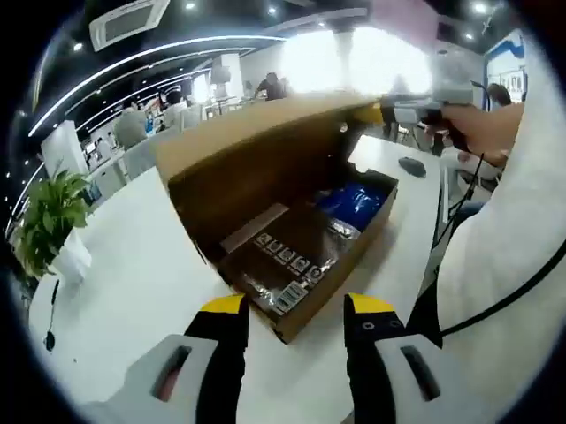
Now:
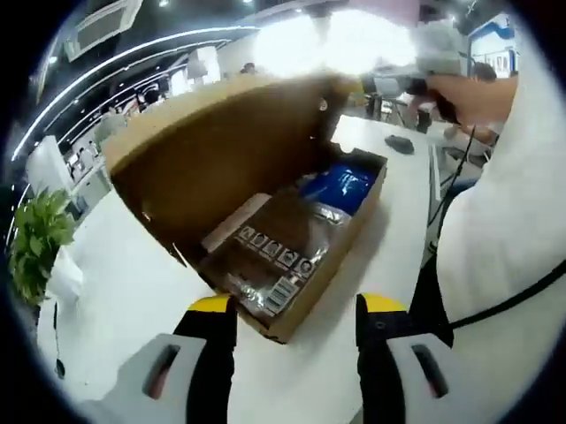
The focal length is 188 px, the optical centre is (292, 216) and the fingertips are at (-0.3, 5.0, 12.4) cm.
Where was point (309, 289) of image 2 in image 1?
[316, 293]
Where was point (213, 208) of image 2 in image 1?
[235, 214]
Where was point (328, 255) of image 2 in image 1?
[337, 265]
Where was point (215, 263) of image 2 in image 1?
[233, 263]
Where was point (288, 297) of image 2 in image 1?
[297, 299]
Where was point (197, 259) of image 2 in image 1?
[217, 258]
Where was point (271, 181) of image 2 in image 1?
[290, 194]
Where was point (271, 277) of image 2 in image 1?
[283, 280]
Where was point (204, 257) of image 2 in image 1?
[224, 257]
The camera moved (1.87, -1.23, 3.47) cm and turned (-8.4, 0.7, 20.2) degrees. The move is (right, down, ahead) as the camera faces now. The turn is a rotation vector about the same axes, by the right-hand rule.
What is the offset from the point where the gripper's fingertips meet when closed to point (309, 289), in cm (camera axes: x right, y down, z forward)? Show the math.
Same point in image 1: (316, 293)
Lens distortion: too large to triangulate
Estimated depth ≈ 18.1 cm
Right of the camera ≈ 1.6 cm
Down from the camera ≈ 7.5 cm
Offset = (right, down, depth) - fingertips = (1.6, 7.5, 18.1) - (-0.3, 5.0, 12.4) = (1.9, 2.5, 5.7) cm
Would the fingertips close on that exact spot? no
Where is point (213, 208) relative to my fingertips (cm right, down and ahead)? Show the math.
Same point in image 1: (235, 214)
Lens distortion: too large to triangulate
Estimated depth ≈ 21.5 cm
Right of the camera ≈ -9.7 cm
Down from the camera ≈ -1.0 cm
Offset = (right, down, depth) - fingertips = (-9.7, -1.0, 21.5) - (-0.3, 5.0, 12.4) = (-9.4, -6.0, 9.1) cm
Would the fingertips close on that exact spot? no
